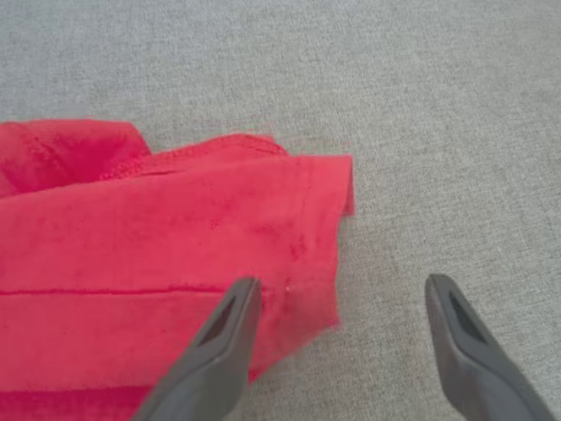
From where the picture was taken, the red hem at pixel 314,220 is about 14.5 centimetres away.
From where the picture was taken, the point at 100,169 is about 17.3 centimetres away.
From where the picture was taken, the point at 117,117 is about 20.9 centimetres away.
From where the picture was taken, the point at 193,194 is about 15.4 centimetres away.
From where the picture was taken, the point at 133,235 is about 15.3 centimetres away.
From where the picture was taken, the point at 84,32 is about 24.2 centimetres away.
